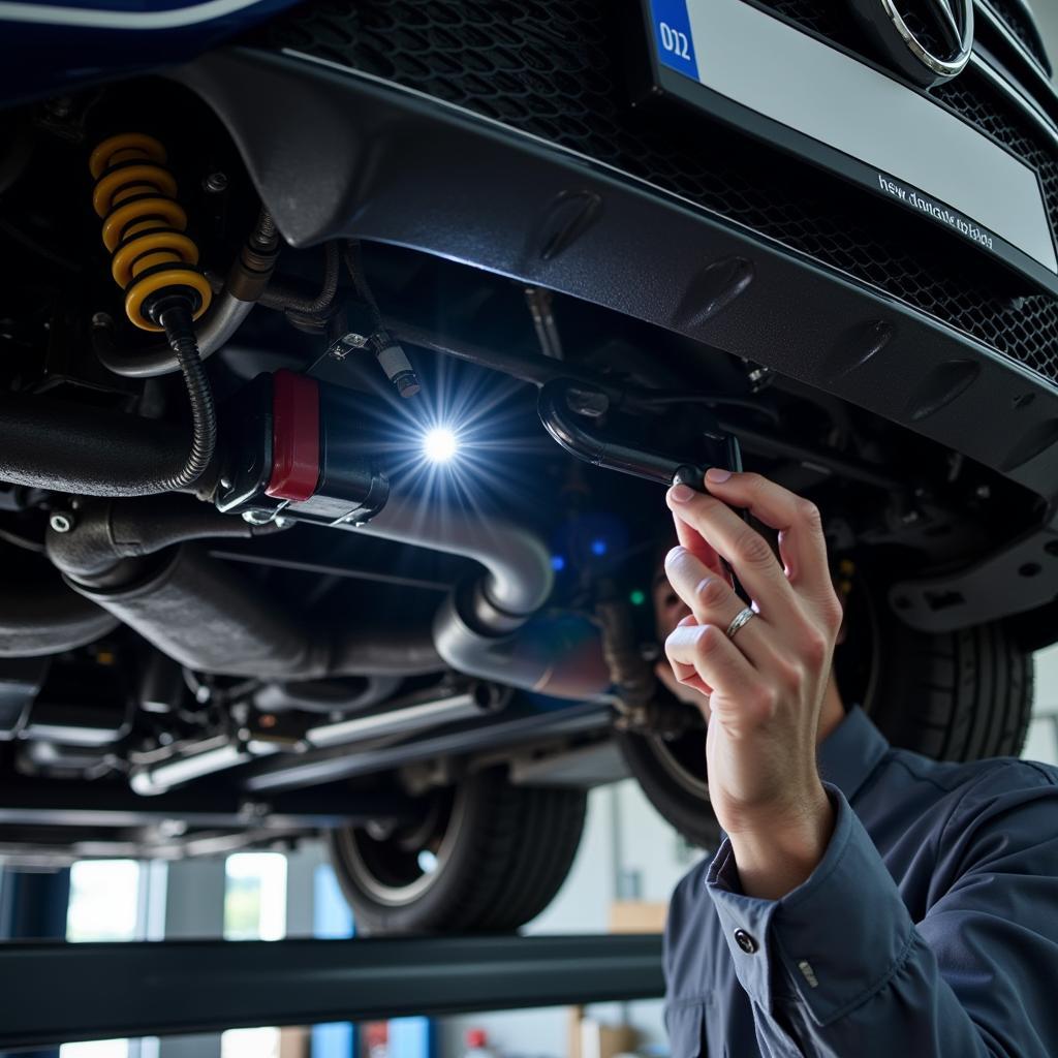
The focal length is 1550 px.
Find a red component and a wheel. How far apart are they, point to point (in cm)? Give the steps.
Red component: pixel (294, 437), depth ≈ 129.7 cm
Wheel: pixel (893, 694), depth ≈ 192.0 cm
Difference in the image plane ≈ 70.6 cm
Depth difference = 192.0 − 129.7 = 62.3 cm
Distance = √(difference in the image plane² + depth difference²) = √(70.6² + 62.3²) = 94.2 cm
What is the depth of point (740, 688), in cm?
107.9
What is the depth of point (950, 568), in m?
1.774
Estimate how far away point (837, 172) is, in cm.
123.1
